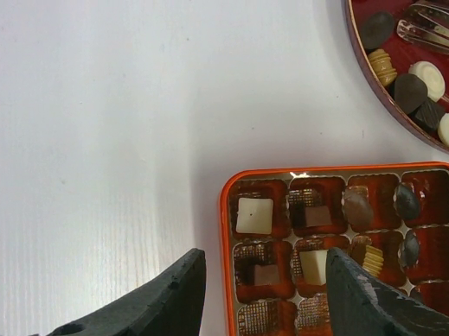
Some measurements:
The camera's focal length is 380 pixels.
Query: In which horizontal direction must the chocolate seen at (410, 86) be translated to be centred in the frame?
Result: Left
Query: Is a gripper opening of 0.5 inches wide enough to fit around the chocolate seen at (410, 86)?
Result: No
